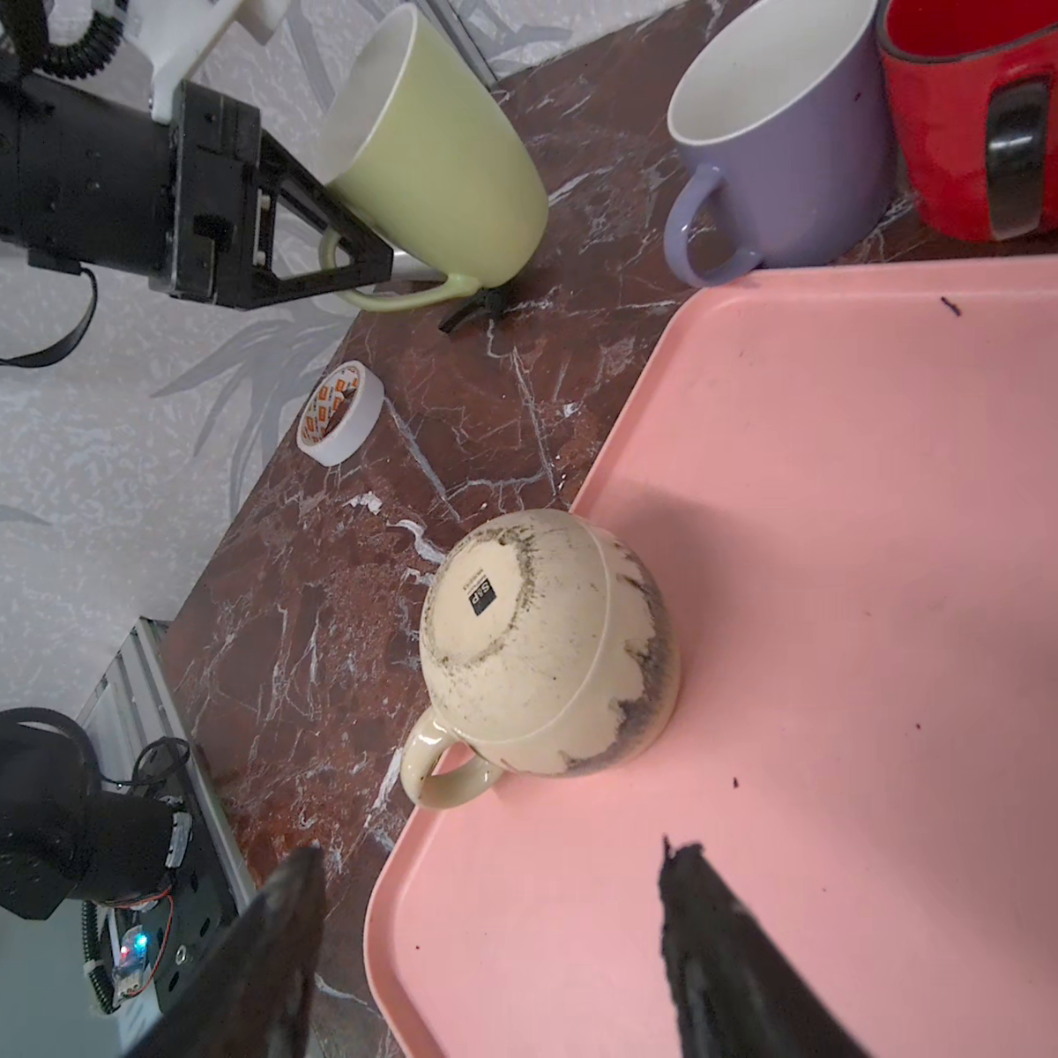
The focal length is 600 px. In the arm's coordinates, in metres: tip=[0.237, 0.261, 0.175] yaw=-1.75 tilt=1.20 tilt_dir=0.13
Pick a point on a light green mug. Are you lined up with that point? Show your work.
Light green mug: at (421, 156)
Spot straight below the gripper: (782, 932)
Error right in the image ≈ -0.028 m
Error up in the image ≈ 0.266 m
Image right, in the arm's axes = (cos(yaw), sin(yaw)) = (cos(-1.75), sin(-1.75)) = (-0.178, -0.984)
Image up, in the arm's axes = (-sin(yaw), cos(yaw)) = (0.984, -0.178)
Move = error right × image right + error up × image up = -0.028 × (-0.178, -0.984) + 0.266 × (0.984, -0.178) = (0.267, -0.020) m
New position = tip + move = (0.237, 0.261) + (0.267, -0.020) = (0.504, 0.241) m
Distance to move = √(0.267² + (-0.020)²) = 0.268 m
Lined up (within 0.02 m)? 0.268 ≥ 0.02, so no
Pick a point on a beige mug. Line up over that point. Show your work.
Beige mug: at (550, 663)
Spot straight below the gripper: (782, 932)
Error right in the image ≈ -0.032 m
Error up in the image ≈ 0.070 m
Image right, in the arm's axes = (cos(yaw), sin(yaw)) = (cos(-1.75), sin(-1.75)) = (-0.178, -0.984)
Image up, in the arm's axes = (-sin(yaw), cos(yaw)) = (0.984, -0.178)
Move = error right × image right + error up × image up = -0.032 × (-0.178, -0.984) + 0.070 × (0.984, -0.178) = (0.075, 0.019) m
New position = tip + move = (0.237, 0.261) + (0.075, 0.019) = (0.312, 0.280) m
Distance to move = √(0.075² + 0.019²) = 0.077 m
Lined up before moving (within 0.02 m)? 0.077 ≥ 0.02, so no
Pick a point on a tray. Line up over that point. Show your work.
Tray: at (979, 494)
Spot straight below the gripper: (782, 932)
Error right in the image ≈ 0.105 m
Error up in the image ≈ 0.120 m
Image right, in the arm's axes = (cos(yaw), sin(yaw)) = (cos(-1.75), sin(-1.75)) = (-0.178, -0.984)
Image up, in the arm's axes = (-sin(yaw), cos(yaw)) = (0.984, -0.178)
Move = error right × image right + error up × image up = 0.105 × (-0.178, -0.984) + 0.120 × (0.984, -0.178) = (0.099, -0.125) m
New position = tip + move = (0.237, 0.261) + (0.099, -0.125) = (0.336, 0.136) m
Distance to move = √(0.099² + (-0.125)²) = 0.159 m
Lined up before moving (within 0.02 m)? 0.159 ≥ 0.02, so no
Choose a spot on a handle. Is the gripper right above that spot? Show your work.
Handle: at (710, 178)
Spot straight below the gripper: (782, 932)
Error right in the image ≈ 0.069 m (as if seen from straight overhead; perspective puts the point's pixel left of the landing spot)
Error up in the image ≈ 0.266 m
Image right, in the arm's axes = (cos(yaw), sin(yaw)) = (cos(-1.75), sin(-1.75)) = (-0.178, -0.984)
Image up, in the arm's axes = (-sin(yaw), cos(yaw)) = (0.984, -0.178)
Move = error right × image right + error up × image up = 0.069 × (-0.178, -0.984) + 0.266 × (0.984, -0.178) = (0.249, -0.115) m
New position = tip + move = (0.237, 0.261) + (0.249, -0.115) = (0.486, 0.146) m
Distance to move = √(0.249² + (-0.115)²) = 0.274 m
Lined up (within 0.02 m)? 0.274 ≥ 0.02, so no
